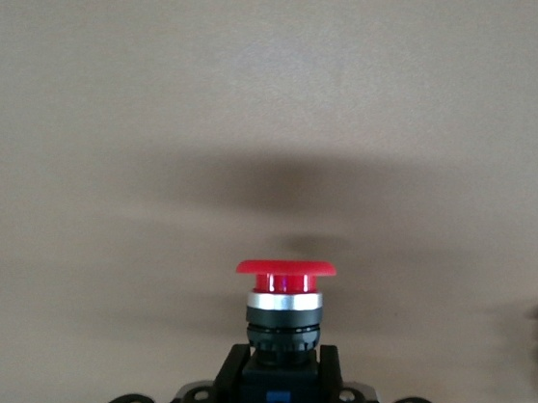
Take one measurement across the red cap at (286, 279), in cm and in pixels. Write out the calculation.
True span ≈ 1.2 cm
Edge pixels: (286, 260), (286, 293)
Apparent span = 293 - 260 = 33 px
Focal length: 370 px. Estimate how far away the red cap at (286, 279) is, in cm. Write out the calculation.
Distance from the camera = focal length × true span / apparent span = 370 × 1.2 / 33 = 13.5 cm
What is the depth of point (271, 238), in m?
0.221
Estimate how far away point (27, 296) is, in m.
0.230
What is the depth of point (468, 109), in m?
0.201
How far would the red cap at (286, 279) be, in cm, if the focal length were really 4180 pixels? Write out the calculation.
Distance from the camera = focal length × true span / apparent span = 4180 × 1.2 / 33 = 152.0 cm
